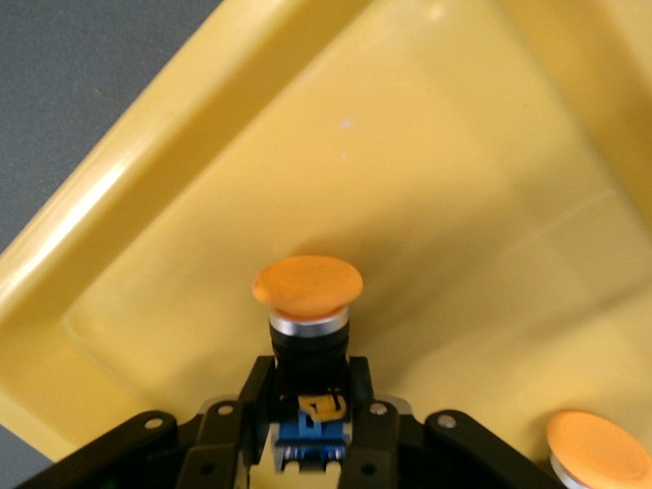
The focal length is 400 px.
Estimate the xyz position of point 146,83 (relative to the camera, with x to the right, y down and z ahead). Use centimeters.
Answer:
(-6.7, -6.0, 14.3)

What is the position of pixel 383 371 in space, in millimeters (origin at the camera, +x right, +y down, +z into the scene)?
(25, 56, 177)

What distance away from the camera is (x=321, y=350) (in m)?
0.13

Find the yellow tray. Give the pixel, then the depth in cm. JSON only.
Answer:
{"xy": [132, 183], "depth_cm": 12.4}

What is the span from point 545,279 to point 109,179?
0.16m

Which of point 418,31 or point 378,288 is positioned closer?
point 418,31

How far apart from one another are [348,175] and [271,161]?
1.16 inches

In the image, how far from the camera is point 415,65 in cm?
13.5

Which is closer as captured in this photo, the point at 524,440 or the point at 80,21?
the point at 80,21

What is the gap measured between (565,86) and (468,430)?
4.61 inches

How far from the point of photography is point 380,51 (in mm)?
134

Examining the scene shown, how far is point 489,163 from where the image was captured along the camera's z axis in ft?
0.47

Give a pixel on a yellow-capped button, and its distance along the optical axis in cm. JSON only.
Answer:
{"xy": [307, 285], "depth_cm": 13.3}

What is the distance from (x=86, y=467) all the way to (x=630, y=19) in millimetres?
182

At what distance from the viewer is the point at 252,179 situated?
0.492 feet

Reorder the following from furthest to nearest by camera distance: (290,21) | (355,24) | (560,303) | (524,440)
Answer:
1. (524,440)
2. (560,303)
3. (355,24)
4. (290,21)

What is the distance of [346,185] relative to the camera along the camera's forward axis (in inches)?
5.88

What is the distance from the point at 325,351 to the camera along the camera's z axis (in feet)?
0.44

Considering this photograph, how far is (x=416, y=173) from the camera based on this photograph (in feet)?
0.48
